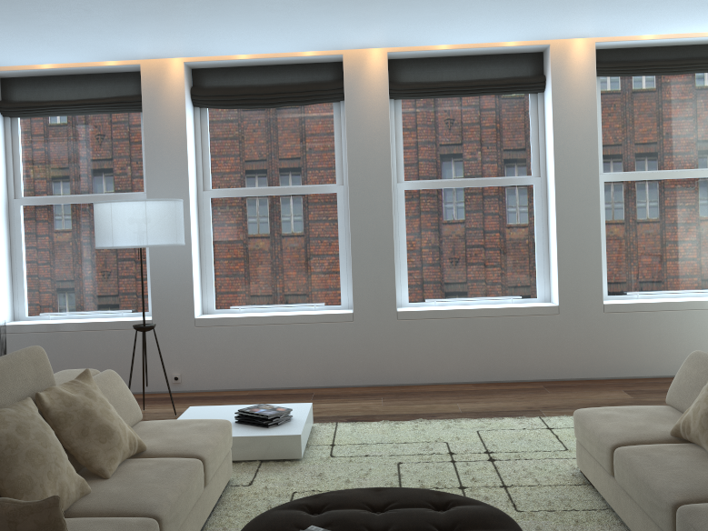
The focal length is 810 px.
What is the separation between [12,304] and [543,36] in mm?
5471

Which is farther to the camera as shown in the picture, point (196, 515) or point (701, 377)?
point (701, 377)

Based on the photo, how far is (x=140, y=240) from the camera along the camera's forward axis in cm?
609

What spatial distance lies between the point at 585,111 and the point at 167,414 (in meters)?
4.44

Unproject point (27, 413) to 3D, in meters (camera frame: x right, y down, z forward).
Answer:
(-1.31, 0.59, 3.22)

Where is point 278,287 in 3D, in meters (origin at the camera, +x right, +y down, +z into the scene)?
(-0.72, 0.21, 7.65)

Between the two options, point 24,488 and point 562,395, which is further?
point 562,395

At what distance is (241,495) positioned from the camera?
4384 millimetres

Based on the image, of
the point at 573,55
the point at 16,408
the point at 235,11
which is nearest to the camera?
the point at 16,408

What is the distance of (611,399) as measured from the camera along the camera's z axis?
646 cm

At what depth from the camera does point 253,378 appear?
7.36m

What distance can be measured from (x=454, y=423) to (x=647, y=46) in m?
4.03

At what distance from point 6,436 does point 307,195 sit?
4854 mm

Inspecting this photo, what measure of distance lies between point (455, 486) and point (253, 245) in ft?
12.5

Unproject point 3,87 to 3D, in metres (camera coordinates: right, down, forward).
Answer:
(-3.33, -1.69, 7.57)

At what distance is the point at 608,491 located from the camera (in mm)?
3959

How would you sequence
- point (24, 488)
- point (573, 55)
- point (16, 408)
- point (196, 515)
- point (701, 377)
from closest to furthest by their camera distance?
point (24, 488) → point (16, 408) → point (196, 515) → point (701, 377) → point (573, 55)

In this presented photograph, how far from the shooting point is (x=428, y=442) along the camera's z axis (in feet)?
17.5

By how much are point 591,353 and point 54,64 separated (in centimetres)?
551

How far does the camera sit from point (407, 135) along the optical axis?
7581 mm

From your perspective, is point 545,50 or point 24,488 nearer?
point 24,488

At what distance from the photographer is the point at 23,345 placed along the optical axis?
24.3 feet

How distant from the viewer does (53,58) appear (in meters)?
6.85
